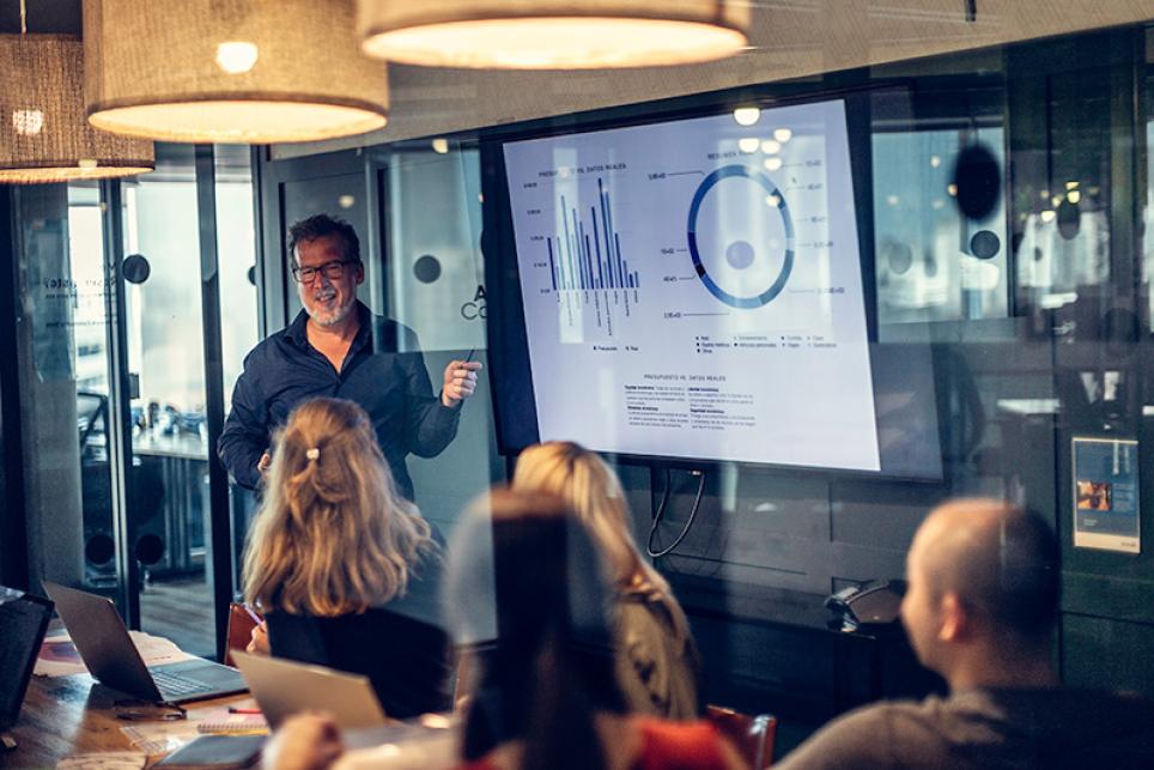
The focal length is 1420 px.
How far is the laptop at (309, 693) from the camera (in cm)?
203.3
